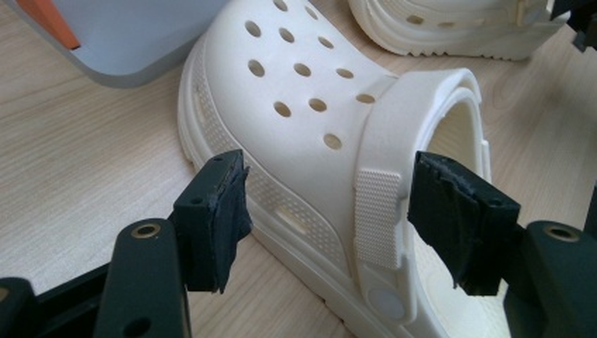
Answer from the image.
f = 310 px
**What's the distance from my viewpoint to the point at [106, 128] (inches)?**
6.7 in

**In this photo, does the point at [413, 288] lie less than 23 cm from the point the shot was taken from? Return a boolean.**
true

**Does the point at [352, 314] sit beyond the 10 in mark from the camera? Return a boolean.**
false

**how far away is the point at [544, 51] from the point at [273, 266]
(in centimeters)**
43.7 cm

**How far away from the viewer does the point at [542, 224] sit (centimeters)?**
6.8 cm

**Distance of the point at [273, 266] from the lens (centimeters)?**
17.1 cm

